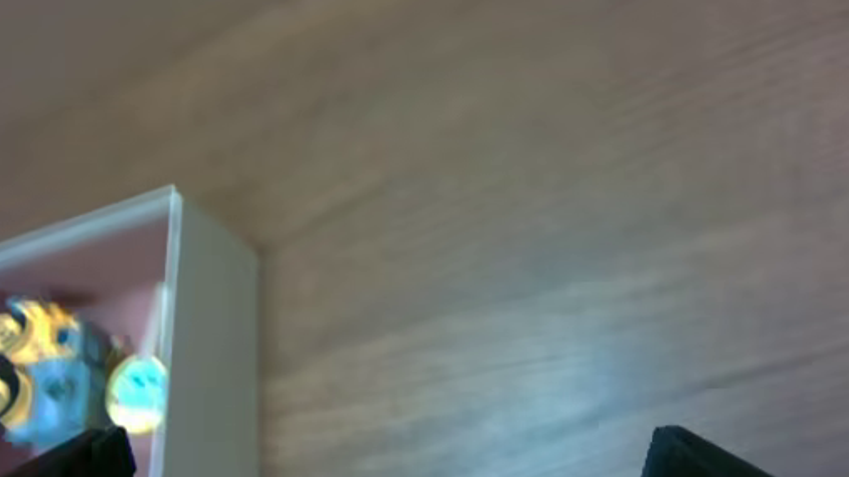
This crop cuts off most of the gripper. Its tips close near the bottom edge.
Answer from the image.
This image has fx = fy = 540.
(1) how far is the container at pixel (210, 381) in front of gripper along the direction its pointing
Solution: around 174 millimeters
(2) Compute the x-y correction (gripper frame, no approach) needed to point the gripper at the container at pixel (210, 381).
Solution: left: 96 millimeters, down: 116 millimeters
